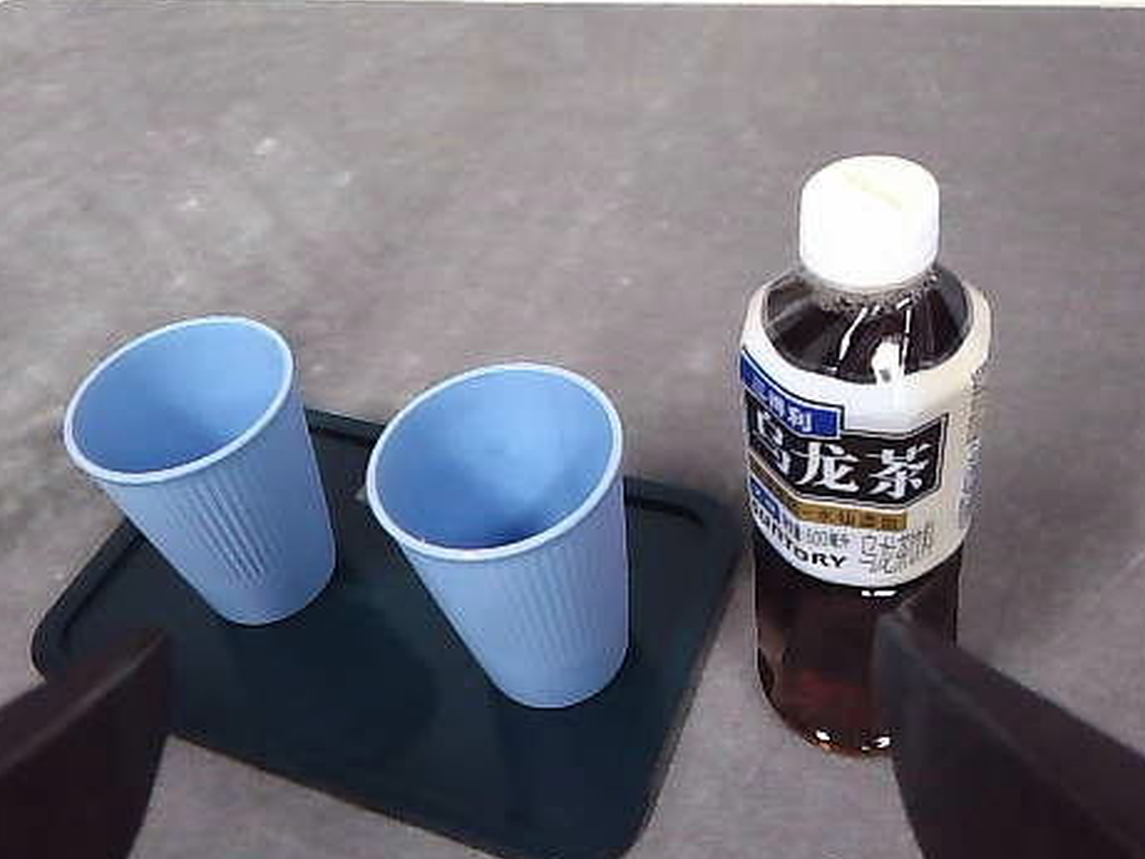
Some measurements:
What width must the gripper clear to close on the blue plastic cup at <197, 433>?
About 7.3 cm, judging by the image.
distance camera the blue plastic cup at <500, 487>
The depth is 41.0 cm.
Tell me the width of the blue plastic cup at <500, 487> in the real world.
Close to 7.2 cm.
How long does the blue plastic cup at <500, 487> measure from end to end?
That's around 11.6 cm.
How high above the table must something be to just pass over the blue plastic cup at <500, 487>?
It reaches 10.8 cm.
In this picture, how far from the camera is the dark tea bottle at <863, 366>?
Roughly 26.3 cm from the viewpoint.
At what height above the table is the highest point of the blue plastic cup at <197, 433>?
Its top is 10.8 cm up.
